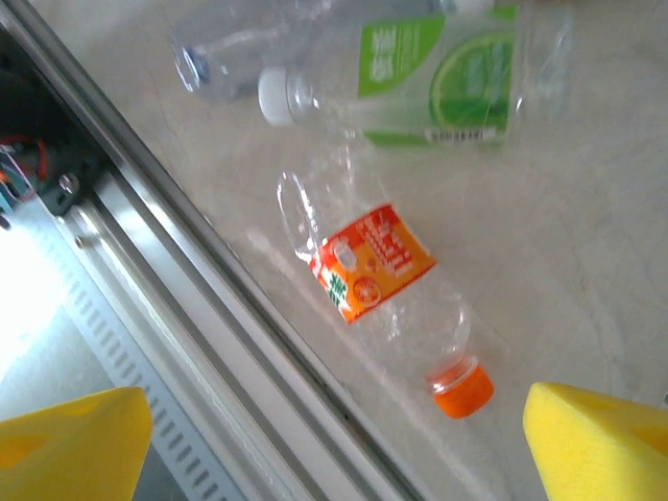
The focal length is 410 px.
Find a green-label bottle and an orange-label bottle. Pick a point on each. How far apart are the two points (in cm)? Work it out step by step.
Green-label bottle: at (438, 74), depth ≈ 19.1 cm
Orange-label bottle: at (380, 296), depth ≈ 19.7 cm
Difference in the image plane ≈ 10.8 cm
Depth difference = 19.7 − 19.1 = 0.6 cm
Total distance = √(difference in the image plane² + depth difference²) = √(10.8² + 0.6²) = 10.8 cm
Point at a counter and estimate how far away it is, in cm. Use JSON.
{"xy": [585, 241], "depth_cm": 21.6}
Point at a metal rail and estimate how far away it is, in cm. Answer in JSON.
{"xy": [157, 261], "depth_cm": 31.2}
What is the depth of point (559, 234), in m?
0.22
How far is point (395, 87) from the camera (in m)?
0.20
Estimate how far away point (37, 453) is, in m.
0.06
